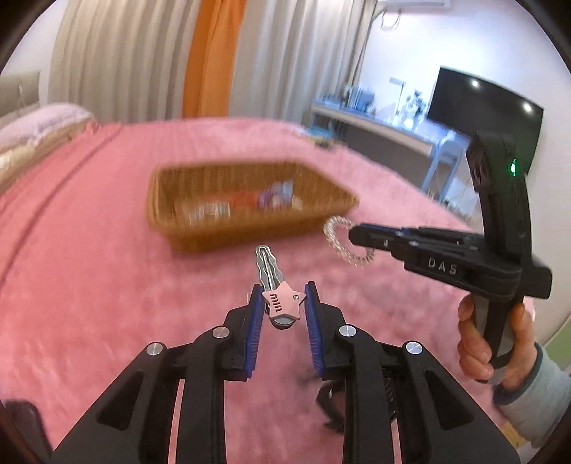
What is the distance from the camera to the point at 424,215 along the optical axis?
497mm

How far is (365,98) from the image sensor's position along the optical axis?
183.1cm

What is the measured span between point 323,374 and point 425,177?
147.1 cm

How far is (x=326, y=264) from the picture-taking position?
0.918 ft

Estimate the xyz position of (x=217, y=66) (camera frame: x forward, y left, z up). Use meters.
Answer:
(1.375, 0.569, 1.434)

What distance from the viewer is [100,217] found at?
0.268m

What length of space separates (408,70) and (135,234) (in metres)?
2.361

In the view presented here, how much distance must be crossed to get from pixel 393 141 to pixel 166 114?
197.0 centimetres

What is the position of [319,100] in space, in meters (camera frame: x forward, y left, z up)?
(1.893, -0.341, 1.374)

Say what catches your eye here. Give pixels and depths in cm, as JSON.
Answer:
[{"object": "star hair clip", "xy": [284, 303], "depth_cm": 11.2}]

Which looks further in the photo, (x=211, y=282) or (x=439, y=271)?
(x=211, y=282)

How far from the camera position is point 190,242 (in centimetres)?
22.5

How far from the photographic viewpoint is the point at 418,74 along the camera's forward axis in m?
1.309

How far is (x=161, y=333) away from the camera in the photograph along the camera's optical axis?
0.530 feet

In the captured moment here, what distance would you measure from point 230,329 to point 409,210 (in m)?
0.545

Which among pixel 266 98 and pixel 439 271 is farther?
pixel 266 98

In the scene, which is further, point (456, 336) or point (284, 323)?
point (456, 336)

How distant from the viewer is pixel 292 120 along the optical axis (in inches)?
79.68
